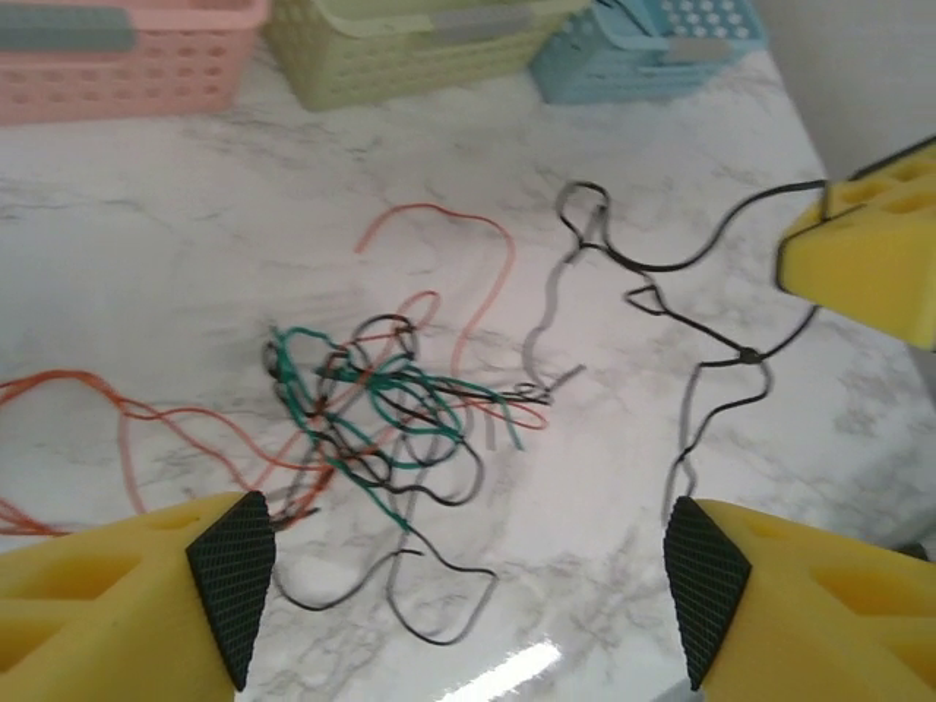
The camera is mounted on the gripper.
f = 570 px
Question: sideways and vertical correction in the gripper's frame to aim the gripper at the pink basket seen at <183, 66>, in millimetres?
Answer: 150 millimetres left, then 58 millimetres up

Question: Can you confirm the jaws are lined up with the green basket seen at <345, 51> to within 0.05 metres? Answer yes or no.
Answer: no

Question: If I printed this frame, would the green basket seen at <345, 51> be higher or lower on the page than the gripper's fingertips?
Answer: higher

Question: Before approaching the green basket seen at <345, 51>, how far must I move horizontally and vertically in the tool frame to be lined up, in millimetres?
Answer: 74 millimetres left, then 63 millimetres up

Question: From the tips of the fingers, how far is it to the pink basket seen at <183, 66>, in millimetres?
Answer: 299 millimetres

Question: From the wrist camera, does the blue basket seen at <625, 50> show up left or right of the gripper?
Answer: right

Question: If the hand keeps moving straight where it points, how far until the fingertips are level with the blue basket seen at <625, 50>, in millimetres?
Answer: 405 millimetres

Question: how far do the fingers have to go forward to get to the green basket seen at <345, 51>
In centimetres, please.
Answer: 29.0 centimetres

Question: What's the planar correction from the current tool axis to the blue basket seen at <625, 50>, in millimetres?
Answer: 109 millimetres right, then 62 millimetres up

